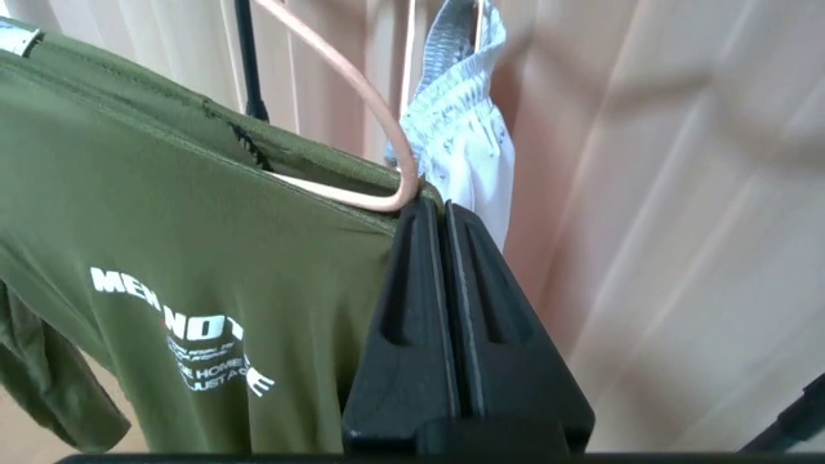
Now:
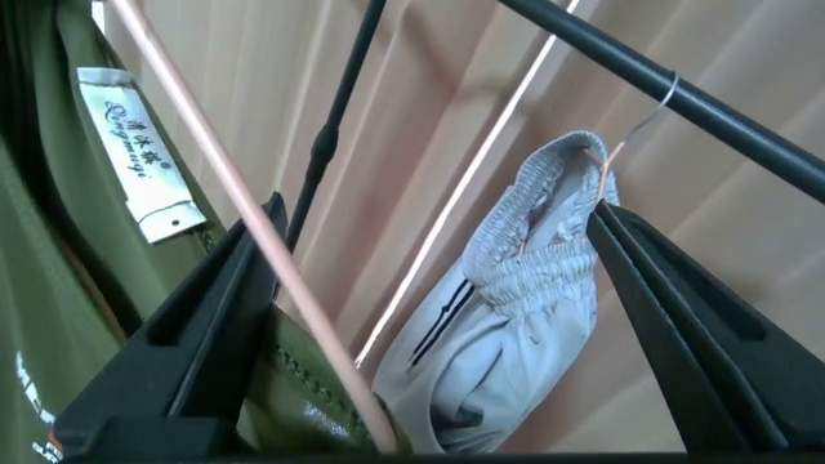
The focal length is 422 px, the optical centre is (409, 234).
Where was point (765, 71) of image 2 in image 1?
out of view
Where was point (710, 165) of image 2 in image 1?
out of view
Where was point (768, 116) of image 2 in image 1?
out of view
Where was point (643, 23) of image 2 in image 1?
out of view
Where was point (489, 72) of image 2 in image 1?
out of view
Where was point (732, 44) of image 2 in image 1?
out of view
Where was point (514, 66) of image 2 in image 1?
out of view
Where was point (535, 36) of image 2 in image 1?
out of view
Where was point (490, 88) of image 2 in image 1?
out of view
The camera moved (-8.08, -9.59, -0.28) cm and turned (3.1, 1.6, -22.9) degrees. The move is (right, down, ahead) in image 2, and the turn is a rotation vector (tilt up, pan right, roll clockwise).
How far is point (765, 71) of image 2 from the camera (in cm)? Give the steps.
In image 1: out of view, so can't triangulate
Depth by eye ~ 44.3 cm
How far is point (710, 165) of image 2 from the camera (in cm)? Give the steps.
In image 1: out of view, so can't triangulate
Depth by eye ~ 49.8 cm
